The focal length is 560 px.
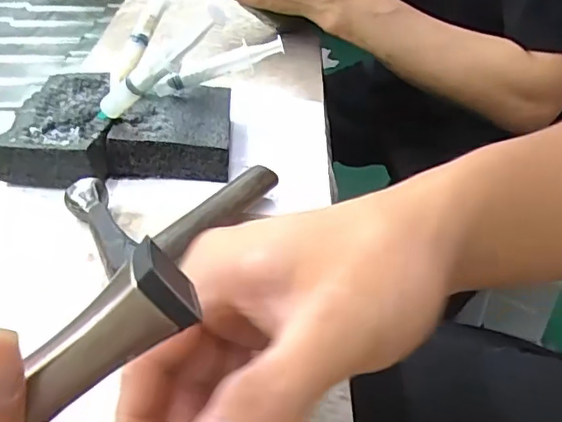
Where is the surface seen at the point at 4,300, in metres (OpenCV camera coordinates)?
(-0.182, 0.059, 0.368)

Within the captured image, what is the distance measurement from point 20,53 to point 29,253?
47.8 centimetres

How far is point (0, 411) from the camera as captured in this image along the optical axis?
0.126 m

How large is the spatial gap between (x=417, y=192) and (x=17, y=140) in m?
0.298

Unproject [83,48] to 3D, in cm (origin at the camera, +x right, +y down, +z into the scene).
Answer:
(-26.4, -21.8, 74.4)

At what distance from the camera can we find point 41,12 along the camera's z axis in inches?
34.31

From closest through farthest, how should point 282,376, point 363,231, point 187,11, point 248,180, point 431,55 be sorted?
point 282,376 < point 363,231 < point 248,180 < point 431,55 < point 187,11

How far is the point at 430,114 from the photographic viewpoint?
0.788 metres

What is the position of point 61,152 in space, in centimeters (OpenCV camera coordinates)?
(-15.2, -4.0, 38.4)

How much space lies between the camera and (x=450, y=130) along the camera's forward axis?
81.0 cm

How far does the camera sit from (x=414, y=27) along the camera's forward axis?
0.545 m

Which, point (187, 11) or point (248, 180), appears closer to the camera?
point (248, 180)

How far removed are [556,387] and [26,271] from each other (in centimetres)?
37.2

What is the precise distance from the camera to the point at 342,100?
3.290ft

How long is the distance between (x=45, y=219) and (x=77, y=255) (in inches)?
2.07

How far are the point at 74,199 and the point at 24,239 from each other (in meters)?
0.058

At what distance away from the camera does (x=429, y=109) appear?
2.551 ft

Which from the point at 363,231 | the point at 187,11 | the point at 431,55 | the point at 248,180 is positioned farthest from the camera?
the point at 187,11

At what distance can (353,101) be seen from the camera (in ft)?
3.111

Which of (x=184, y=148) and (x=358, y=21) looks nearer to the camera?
(x=184, y=148)

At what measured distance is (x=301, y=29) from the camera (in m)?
0.632

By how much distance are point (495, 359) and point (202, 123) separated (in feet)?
0.921
